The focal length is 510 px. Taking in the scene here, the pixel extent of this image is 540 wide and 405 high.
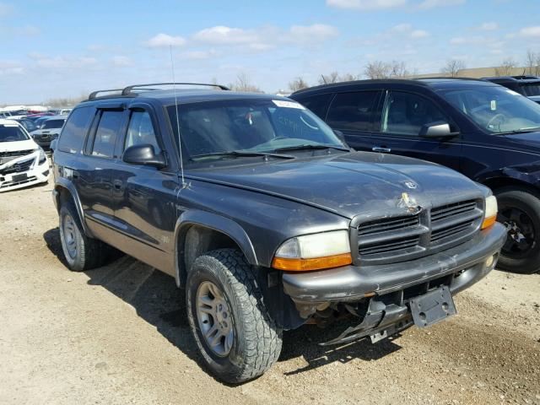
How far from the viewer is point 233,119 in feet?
13.8

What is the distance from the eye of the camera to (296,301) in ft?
9.21

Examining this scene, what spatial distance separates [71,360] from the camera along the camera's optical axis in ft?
12.4

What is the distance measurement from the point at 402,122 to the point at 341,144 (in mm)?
1732

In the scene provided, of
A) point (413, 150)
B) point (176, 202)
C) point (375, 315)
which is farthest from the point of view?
point (413, 150)

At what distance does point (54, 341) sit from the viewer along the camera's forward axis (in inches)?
162

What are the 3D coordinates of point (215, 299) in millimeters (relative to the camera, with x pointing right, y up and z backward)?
(-360, -638, -3352)

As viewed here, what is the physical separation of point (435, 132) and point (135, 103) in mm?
3029

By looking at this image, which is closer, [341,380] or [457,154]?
[341,380]

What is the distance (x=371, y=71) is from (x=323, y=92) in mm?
25738

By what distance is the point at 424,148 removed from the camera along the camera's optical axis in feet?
18.5

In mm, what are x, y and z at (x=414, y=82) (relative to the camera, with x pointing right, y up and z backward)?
(1712, 1422, -6000)

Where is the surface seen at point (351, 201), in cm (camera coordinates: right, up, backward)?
(47, 1, -295)

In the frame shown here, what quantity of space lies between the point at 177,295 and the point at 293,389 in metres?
2.03

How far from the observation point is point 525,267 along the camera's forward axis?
16.2 feet

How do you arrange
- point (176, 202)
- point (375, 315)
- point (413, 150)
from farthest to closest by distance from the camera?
point (413, 150)
point (176, 202)
point (375, 315)

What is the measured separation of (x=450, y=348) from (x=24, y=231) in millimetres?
6701

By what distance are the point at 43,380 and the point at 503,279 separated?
13.6 ft

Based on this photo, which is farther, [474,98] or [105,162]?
[474,98]

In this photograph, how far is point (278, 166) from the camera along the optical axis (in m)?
3.69

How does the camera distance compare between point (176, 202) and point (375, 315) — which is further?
point (176, 202)

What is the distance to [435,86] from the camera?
19.1ft

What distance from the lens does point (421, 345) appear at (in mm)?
3777
